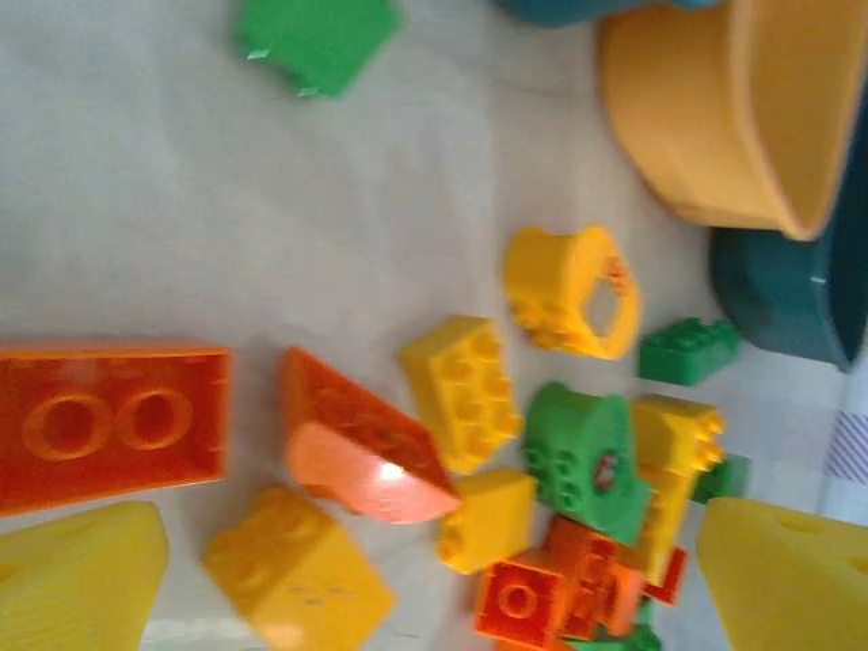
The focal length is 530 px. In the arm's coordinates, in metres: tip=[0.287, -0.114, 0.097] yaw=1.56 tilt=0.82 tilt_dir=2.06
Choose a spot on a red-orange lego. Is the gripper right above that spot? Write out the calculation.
Red-orange lego: pixel (103, 419)
Where the gripper would land: (289, 458)
Gap right in the image ≈ -0.037 m
Gap up in the image ≈ 0.015 m
Image right, in the arm's axes = (cos(yaw), sin(yaw)) = (cos(1.56), sin(1.56)) = (0.011, 1.000)
Image up, in the arm's axes = (-sin(yaw), cos(yaw)) = (-1.000, 0.011)
Move = gap right × image right + gap up × image up = -0.037 × (0.011, 1.000) + 0.015 × (-1.000, 0.011) = (-0.015, -0.037) m
New position = tip + move = (0.287, -0.114) + (-0.015, -0.037) = (0.272, -0.151) m
Length of the move = √((-0.015)² + (-0.037)²) = 0.040 m
Lined up (within 0.02 m)? 0.040 ≥ 0.02, so no
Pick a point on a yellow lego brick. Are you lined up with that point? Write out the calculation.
Yellow lego brick: pixel (288, 566)
Where the gripper would land: (289, 458)
Gap right in the image ≈ -0.001 m
Gap up in the image ≈ -0.029 m
Image right, in the arm's axes = (cos(yaw), sin(yaw)) = (cos(1.56), sin(1.56)) = (0.011, 1.000)
Image up, in the arm's axes = (-sin(yaw), cos(yaw)) = (-1.000, 0.011)
Move = gap right × image right + gap up × image up = -0.001 × (0.011, 1.000) + (-0.029) × (-1.000, 0.011) = (0.029, -0.001) m
New position = tip + move = (0.287, -0.114) + (0.029, -0.001) = (0.316, -0.115) m
Length of the move = √(0.029² + (-0.001)²) = 0.029 m
Lined up (within 0.02 m)? 0.029 ≥ 0.02, so no
